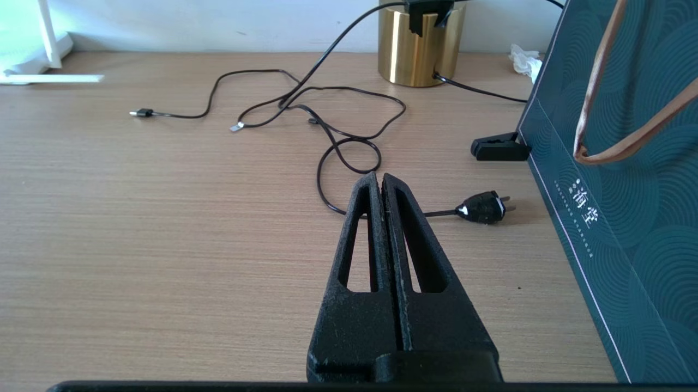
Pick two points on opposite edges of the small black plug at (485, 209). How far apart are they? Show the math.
Physical size ≈ 2.8 cm
Endpoints: (481, 194), (489, 223)
Apparent size = √((489 - 481)² + (223 - 194)²) = 30 px
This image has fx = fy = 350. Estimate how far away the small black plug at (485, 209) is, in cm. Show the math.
Depth = focal length × physical size / apparent size = 350 × 2.8 / 30 = 32.7 cm
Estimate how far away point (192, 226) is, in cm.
34.2
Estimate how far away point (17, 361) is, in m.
0.26
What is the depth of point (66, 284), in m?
0.30
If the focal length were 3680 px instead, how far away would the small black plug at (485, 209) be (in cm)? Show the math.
Depth = focal length × physical size / apparent size = 3680 × 2.8 / 30 = 343.5 cm
